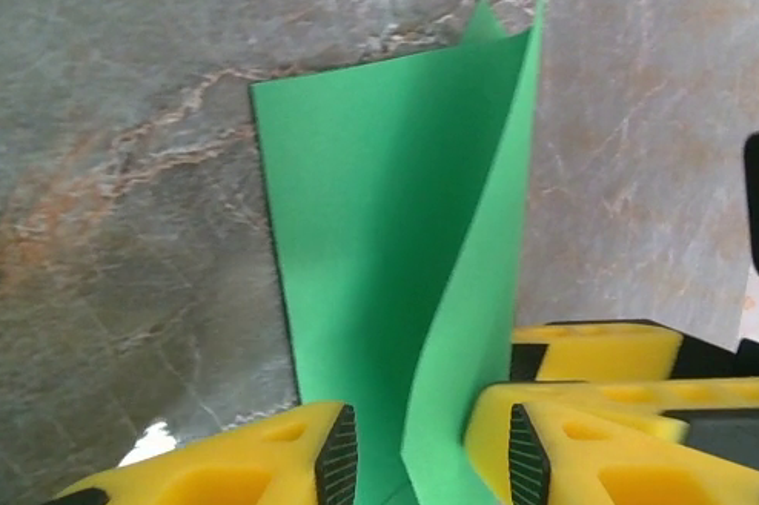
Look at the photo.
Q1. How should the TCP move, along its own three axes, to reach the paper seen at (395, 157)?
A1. 0.3 inches left, 1.1 inches up, 1.8 inches forward

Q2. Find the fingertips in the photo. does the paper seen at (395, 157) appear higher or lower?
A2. higher

